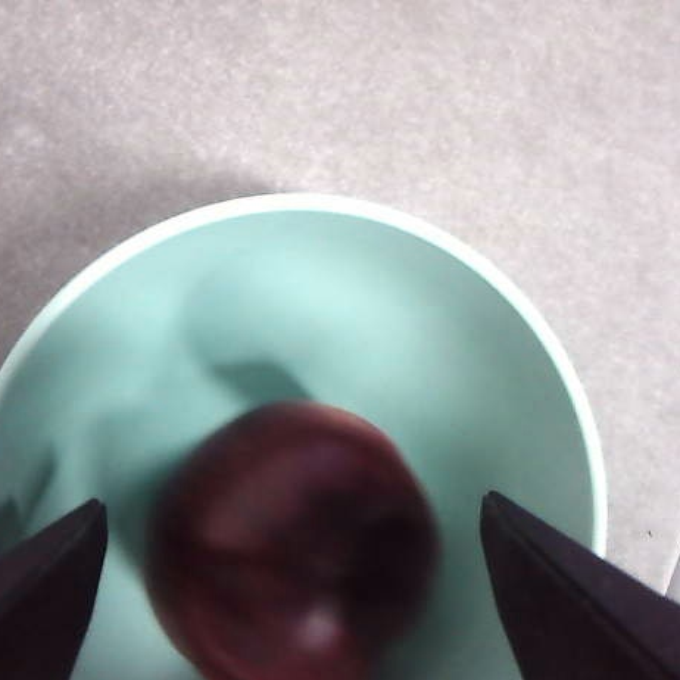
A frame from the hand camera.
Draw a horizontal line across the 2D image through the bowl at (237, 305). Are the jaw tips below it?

yes

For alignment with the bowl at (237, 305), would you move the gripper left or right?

left

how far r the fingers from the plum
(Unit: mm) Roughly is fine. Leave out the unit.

8

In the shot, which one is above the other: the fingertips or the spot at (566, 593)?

the fingertips

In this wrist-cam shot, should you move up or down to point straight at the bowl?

up

